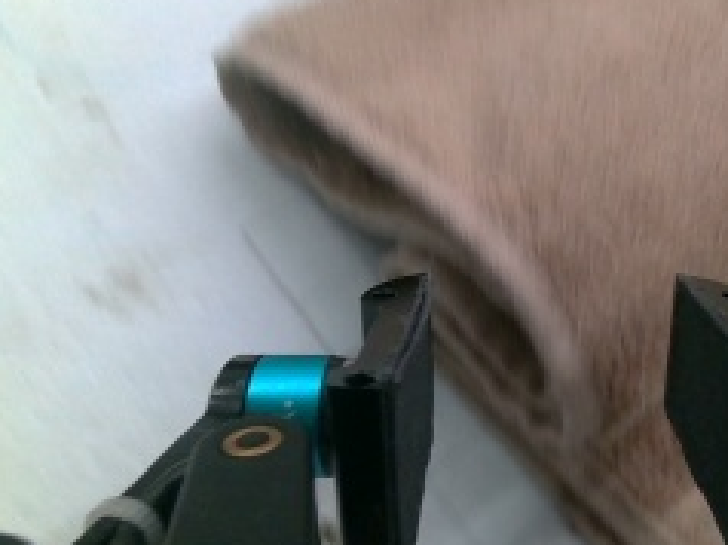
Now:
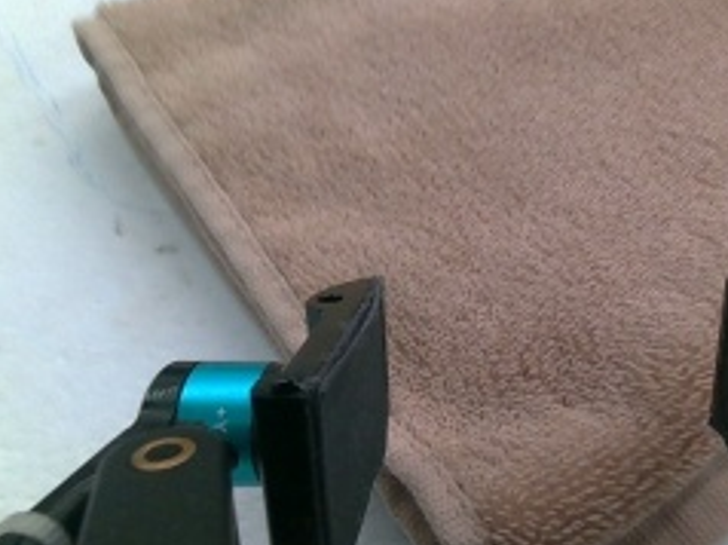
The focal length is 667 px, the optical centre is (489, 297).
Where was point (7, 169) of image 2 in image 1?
out of view
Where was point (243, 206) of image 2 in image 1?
moved
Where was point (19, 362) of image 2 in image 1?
out of view
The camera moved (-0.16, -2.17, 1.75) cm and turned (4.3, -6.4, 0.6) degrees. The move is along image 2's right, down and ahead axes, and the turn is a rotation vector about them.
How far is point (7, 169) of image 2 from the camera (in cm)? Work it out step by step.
In image 1: out of view, so can't triangulate
Estimated depth ≈ 17.3 cm
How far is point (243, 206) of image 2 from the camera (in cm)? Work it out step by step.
In image 1: it moved, so can't triangulate
Estimated depth ≈ 14.4 cm
